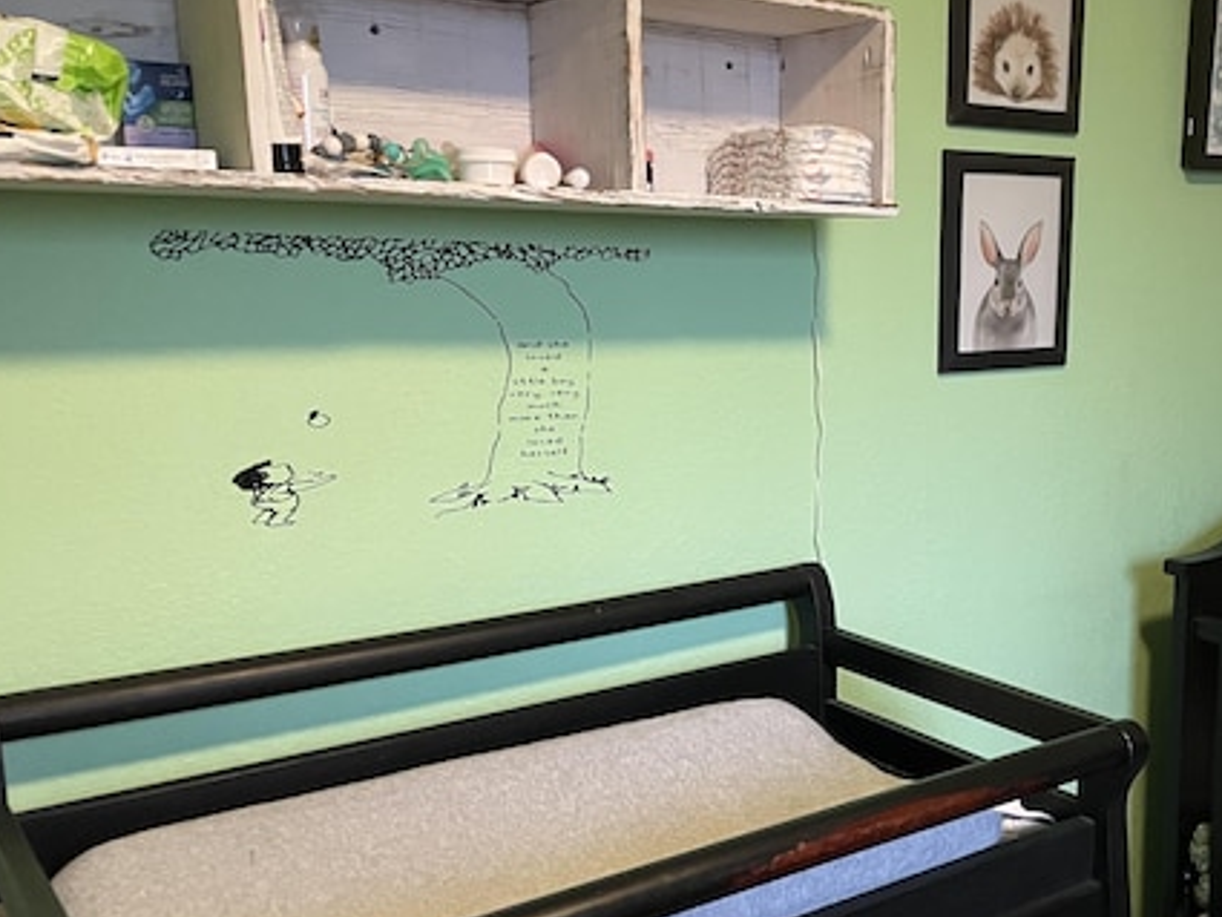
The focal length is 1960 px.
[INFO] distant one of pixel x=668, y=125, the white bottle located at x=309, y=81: pixel x=668, y=125
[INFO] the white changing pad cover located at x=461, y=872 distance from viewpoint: 1.80 m
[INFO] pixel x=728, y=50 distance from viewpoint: 2.22 m
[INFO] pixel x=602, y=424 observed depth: 2.21 m
